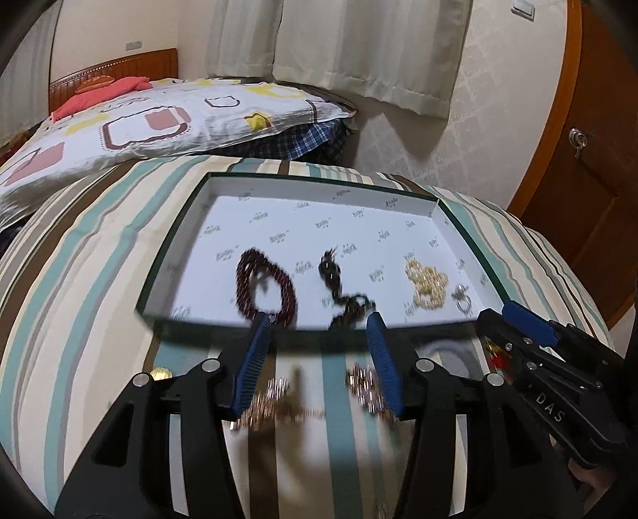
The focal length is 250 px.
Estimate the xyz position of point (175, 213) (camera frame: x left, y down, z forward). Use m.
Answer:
(0.175, -0.054, 0.260)

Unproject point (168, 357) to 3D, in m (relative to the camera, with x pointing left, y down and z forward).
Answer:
(0.110, 0.073, 0.143)

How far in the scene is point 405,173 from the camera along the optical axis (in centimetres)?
91.8

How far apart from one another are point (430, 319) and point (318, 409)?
134 millimetres

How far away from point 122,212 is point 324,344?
0.983 feet

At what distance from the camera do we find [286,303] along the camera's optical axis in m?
0.19

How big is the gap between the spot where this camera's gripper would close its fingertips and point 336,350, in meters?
0.06

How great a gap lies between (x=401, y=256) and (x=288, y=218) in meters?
0.14

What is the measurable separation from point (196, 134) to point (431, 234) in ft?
1.96

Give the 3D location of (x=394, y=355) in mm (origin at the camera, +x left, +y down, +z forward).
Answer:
(-28, 37, 84)

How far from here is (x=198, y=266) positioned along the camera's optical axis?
21.0 centimetres

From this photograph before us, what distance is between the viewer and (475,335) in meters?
0.20

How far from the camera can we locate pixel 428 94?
61.9 cm

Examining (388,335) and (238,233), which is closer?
(388,335)

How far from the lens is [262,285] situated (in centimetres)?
20.8

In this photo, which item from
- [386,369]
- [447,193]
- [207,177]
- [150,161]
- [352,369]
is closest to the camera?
[386,369]

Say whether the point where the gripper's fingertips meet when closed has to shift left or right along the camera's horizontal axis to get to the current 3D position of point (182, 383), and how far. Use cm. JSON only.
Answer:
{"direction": "left", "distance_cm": 4.9}

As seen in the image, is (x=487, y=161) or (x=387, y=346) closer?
(x=387, y=346)

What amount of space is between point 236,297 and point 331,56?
969 mm

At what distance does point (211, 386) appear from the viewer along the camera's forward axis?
66 millimetres

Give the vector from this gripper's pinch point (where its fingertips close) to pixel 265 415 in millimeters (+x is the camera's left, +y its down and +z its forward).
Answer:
(34, 66, 1)

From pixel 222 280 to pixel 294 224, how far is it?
0.11 metres

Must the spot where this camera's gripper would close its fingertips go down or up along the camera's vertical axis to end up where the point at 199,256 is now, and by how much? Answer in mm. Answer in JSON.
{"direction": "up", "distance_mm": 36}

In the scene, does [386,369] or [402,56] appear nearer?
[386,369]

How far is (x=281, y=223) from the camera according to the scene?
0.28m

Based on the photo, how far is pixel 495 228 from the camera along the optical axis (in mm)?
383

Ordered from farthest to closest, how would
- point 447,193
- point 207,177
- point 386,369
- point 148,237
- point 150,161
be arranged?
point 447,193 → point 150,161 → point 207,177 → point 148,237 → point 386,369
